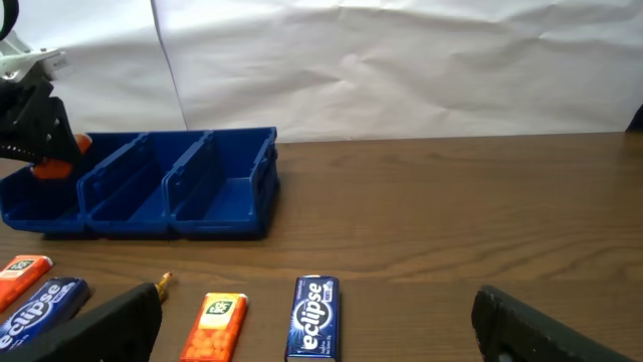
1. Compared with the left side of the image, does the right side show more or less of the orange box seen at 211,343?
Less
2. With the least rotation, the arm should get the orange box seen at 211,343 off the edge of the image. Should the camera yaw right or left?
Right
3. Which image half, left or right, should the arm drop a lid in so it shares a side with the blue three-compartment tray seen at 182,184?
Left
